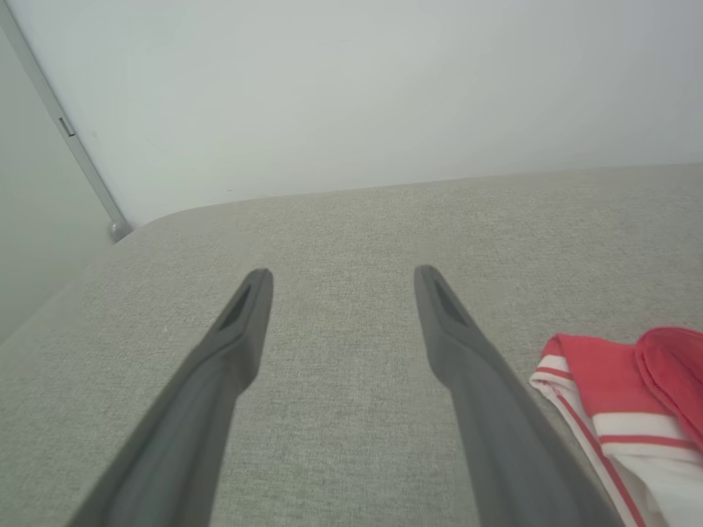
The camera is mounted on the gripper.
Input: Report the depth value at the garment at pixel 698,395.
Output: Approx. 15 cm
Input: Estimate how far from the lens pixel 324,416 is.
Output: Approx. 20 cm
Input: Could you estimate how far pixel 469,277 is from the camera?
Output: Approx. 27 cm
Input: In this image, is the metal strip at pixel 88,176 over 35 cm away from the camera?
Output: Yep
